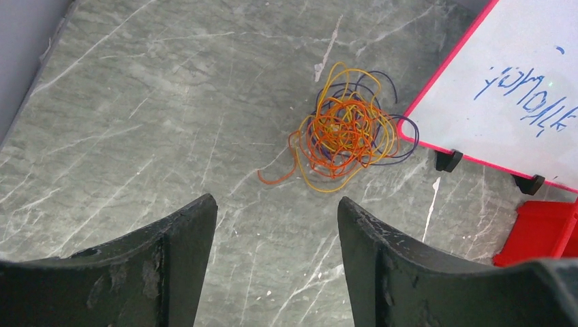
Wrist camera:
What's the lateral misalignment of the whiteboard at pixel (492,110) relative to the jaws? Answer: 252 millimetres right
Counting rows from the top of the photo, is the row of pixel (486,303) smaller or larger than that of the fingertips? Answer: Larger
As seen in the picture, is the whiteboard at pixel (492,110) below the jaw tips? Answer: No
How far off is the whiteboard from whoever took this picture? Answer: Roughly 353 millimetres
